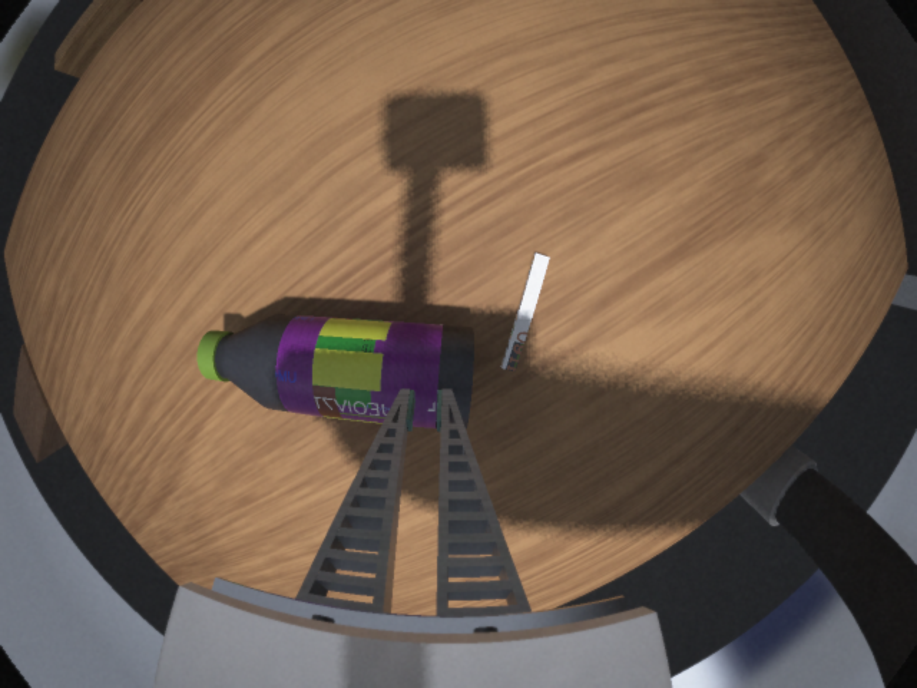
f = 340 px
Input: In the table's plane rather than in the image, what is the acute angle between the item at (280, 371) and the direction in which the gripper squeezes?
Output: 4 deg
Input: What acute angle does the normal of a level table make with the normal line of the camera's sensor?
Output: 14 deg
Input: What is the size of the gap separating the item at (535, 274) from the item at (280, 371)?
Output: 2.0 cm
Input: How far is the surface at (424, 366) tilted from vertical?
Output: 61 deg
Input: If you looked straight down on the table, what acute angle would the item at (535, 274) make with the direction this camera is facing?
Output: 18 deg
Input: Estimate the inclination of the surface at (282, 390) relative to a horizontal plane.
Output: 12 deg
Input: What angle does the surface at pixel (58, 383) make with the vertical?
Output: 90 deg
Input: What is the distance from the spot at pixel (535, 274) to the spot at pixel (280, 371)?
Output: 14.2 cm
